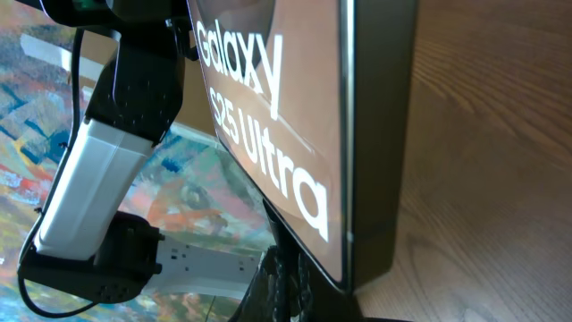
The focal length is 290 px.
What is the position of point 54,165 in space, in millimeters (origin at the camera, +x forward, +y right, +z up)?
(865, -689, -16)

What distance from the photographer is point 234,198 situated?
1.138 meters

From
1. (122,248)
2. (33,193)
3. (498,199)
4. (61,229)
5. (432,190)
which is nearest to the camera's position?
(61,229)

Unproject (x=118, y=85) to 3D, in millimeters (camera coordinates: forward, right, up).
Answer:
(206, -118, 53)

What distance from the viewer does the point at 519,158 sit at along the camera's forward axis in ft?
1.268

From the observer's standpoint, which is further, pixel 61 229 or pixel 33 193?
pixel 33 193

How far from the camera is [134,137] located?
23.3 cm

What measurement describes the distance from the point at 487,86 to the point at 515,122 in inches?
3.14

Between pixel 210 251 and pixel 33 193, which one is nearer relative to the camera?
pixel 210 251

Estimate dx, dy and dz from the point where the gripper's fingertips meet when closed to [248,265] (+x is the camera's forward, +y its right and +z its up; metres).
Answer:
(0.350, -0.054, -0.127)

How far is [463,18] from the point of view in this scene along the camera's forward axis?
0.532 meters

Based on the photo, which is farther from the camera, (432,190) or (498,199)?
(432,190)

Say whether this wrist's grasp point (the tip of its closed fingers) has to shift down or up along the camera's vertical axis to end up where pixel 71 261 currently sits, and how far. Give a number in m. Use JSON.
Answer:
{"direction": "down", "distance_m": 0.071}

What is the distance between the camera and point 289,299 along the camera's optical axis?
6.3 centimetres

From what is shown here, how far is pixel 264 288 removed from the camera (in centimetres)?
6.6

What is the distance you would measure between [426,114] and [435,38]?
165 mm

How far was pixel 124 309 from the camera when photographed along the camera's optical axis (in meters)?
1.249

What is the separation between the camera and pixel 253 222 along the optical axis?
123.0 centimetres

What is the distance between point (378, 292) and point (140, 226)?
393 mm

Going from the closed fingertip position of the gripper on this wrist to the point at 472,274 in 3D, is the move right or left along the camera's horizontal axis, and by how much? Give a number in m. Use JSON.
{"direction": "right", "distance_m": 0.256}

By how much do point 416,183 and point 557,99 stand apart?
0.709 feet

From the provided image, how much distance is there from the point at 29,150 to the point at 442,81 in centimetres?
107.0

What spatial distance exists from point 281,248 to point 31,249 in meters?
0.316

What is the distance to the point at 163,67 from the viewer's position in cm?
21.0

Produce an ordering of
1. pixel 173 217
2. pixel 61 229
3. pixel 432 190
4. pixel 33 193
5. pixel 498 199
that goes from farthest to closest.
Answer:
1. pixel 173 217
2. pixel 33 193
3. pixel 432 190
4. pixel 498 199
5. pixel 61 229

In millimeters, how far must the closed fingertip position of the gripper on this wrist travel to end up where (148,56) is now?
181

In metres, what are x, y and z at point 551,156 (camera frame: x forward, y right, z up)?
(0.360, 0.336, 0.003)
